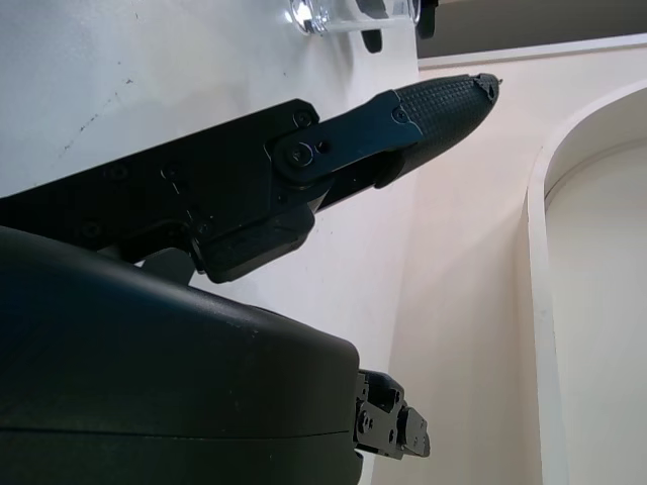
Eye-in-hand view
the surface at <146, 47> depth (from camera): 6 in
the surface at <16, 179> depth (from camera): 4 in
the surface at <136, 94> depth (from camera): 6 in
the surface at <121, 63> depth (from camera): 6 in
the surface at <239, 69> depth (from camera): 9 in
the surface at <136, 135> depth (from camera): 6 in
